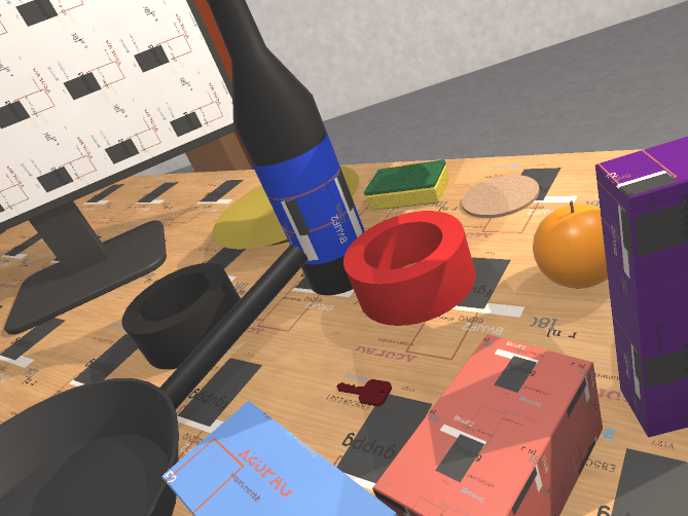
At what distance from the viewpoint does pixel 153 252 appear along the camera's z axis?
0.79m

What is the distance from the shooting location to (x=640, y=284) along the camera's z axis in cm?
26.0

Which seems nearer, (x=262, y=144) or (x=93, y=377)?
(x=262, y=144)

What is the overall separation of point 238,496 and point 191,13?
62.7 cm

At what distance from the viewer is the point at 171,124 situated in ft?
2.52

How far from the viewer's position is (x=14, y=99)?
70.5cm

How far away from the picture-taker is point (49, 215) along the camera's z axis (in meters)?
0.78

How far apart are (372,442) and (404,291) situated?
0.13 metres

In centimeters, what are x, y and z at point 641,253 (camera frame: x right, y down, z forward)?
(14.0, -0.2, 25.1)

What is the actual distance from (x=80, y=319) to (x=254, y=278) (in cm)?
24.0

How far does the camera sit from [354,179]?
2.410 ft

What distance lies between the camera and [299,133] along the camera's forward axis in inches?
18.93

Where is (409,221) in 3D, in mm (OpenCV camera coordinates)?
(65, -36, 537)

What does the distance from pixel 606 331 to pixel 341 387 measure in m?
0.21

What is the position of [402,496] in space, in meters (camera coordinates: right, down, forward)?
(0.030, 0.122, 0.280)

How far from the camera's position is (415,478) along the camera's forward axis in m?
0.29

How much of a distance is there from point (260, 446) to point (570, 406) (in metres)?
0.17

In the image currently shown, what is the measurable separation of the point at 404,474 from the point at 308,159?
0.959ft

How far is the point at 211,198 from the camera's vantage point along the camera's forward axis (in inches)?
36.32
